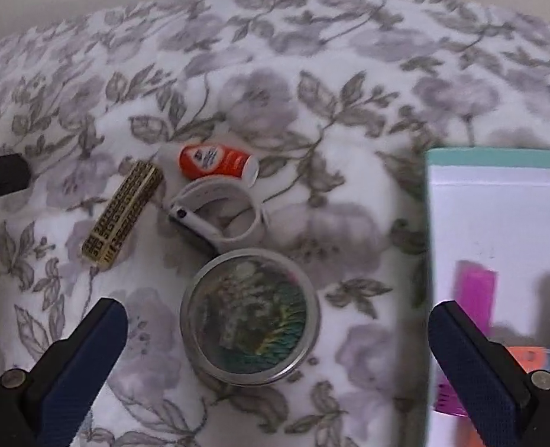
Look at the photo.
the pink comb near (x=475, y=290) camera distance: 17.1 cm.
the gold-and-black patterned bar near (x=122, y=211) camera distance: 23.3 cm.
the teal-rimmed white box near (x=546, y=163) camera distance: 18.0 cm.
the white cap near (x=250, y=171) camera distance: 23.2 cm.
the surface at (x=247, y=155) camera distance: 22.8 cm.
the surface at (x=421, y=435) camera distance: 15.2 cm.
